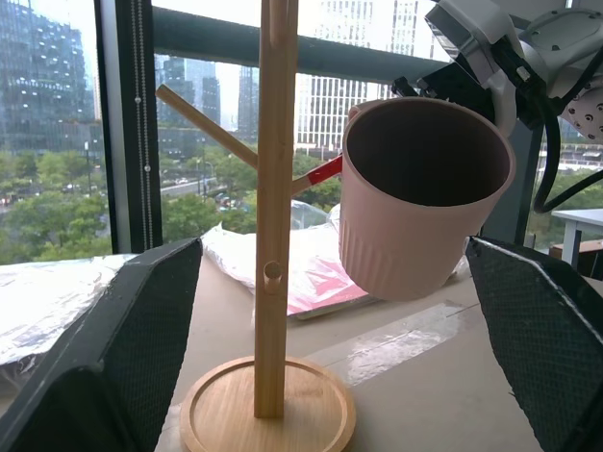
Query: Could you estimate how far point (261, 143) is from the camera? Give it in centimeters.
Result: 22.6 cm
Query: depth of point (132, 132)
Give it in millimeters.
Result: 721 mm
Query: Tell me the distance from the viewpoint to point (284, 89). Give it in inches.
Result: 8.6 in
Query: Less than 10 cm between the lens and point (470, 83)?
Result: no
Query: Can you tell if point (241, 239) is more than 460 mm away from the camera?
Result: yes
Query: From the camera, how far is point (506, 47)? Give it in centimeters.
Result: 21.3 cm
